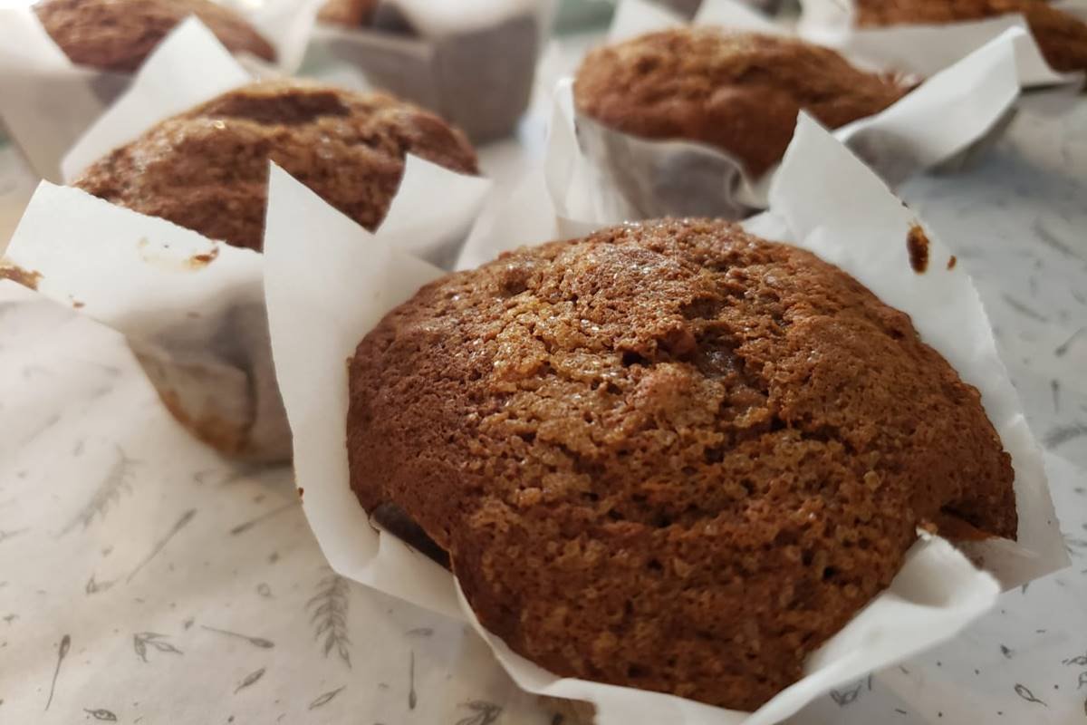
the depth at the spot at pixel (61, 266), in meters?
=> 0.16 meters.
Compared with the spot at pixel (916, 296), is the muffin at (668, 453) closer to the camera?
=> Yep.
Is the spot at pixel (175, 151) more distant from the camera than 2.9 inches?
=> Yep.
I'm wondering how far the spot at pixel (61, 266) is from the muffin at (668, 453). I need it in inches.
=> 3 inches.
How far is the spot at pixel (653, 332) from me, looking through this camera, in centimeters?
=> 14 centimeters.
